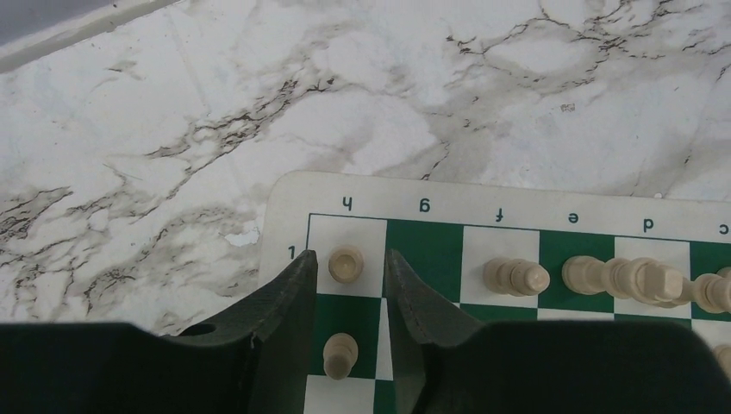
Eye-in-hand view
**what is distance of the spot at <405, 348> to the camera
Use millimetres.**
74 millimetres

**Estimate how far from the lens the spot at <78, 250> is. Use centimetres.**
17.8 centimetres

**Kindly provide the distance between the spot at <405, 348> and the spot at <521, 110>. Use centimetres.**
15.6 centimetres

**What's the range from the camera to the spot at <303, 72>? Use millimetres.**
191 millimetres

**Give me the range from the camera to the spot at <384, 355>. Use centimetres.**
17.2 centimetres

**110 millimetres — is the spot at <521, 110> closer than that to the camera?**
no

